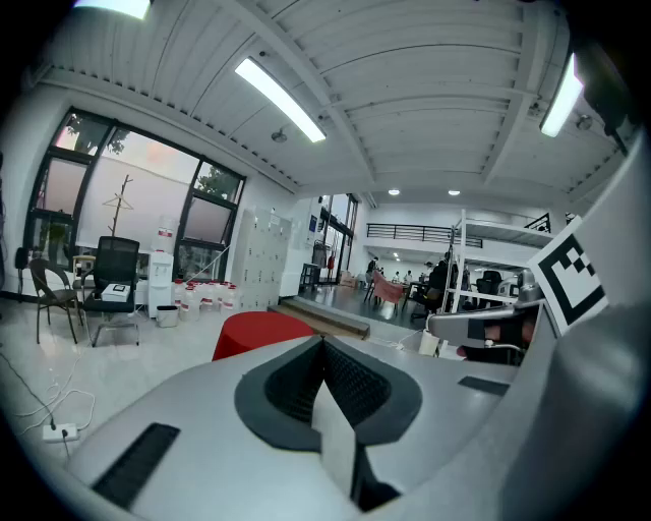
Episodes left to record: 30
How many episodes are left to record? There are 30 episodes left to record.
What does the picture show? It shows a fisheye view of a large, bright room with chairs, big windows, white lockers and a black-and-white square marker on the right.
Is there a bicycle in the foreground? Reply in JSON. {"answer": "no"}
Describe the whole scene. A wide fisheye view shows a bright indoor space with a white ceiling, strip lights and tall dark-framed windows. Chairs stand on the left near a group of red and white containers, and a round red object sits near the middle. Steps lead up to a raised area at the back with more furniture and some people.
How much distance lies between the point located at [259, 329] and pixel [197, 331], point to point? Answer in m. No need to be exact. 1.4
